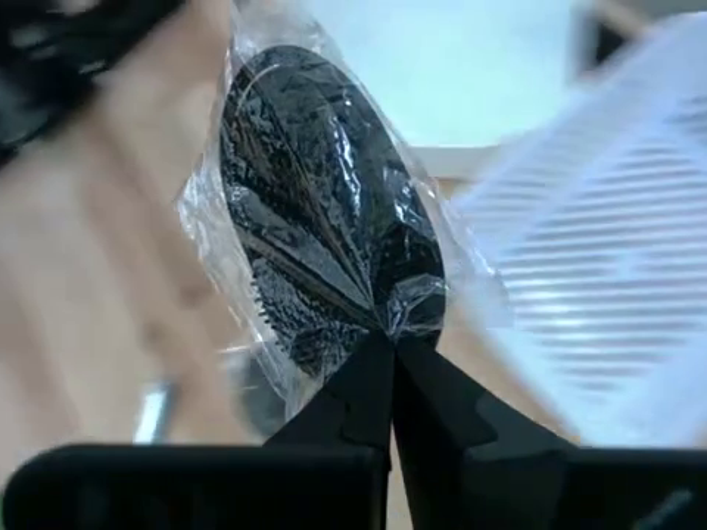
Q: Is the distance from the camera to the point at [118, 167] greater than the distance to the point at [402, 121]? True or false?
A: true
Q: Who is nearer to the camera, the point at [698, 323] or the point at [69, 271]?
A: the point at [698, 323]
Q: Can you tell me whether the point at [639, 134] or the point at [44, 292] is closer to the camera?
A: the point at [639, 134]
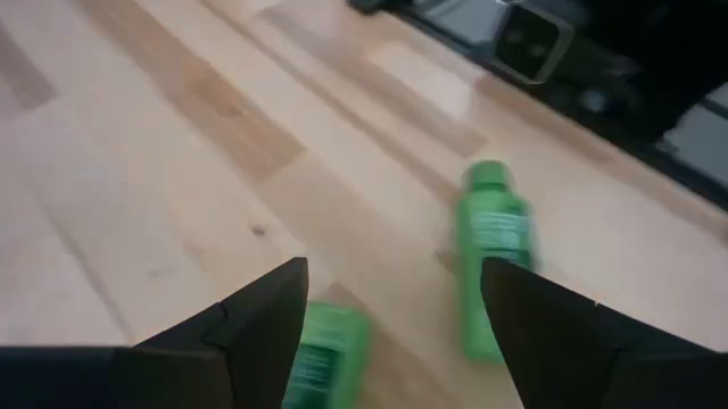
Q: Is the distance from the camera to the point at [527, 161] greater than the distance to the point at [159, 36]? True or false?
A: false
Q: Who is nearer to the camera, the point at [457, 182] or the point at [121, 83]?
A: the point at [457, 182]
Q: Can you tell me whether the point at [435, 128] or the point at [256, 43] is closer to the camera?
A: the point at [435, 128]
